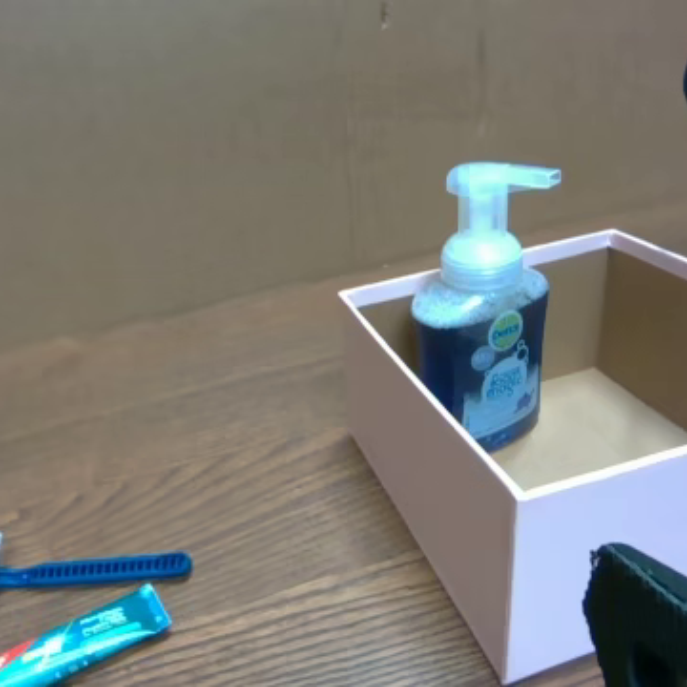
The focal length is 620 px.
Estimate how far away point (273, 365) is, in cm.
50.1
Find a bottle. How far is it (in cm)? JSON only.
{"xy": [479, 304], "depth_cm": 31.8}
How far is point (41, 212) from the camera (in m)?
0.548
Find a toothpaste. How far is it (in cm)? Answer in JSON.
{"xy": [123, 623], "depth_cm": 28.8}
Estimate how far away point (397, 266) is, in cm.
64.8
